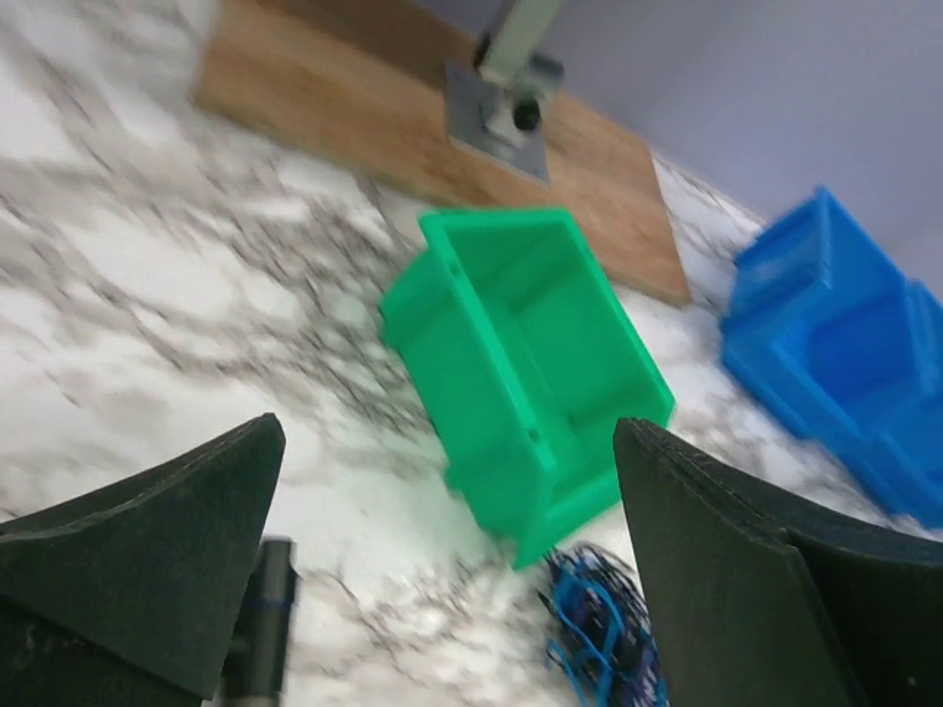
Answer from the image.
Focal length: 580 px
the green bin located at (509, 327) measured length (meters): 0.19
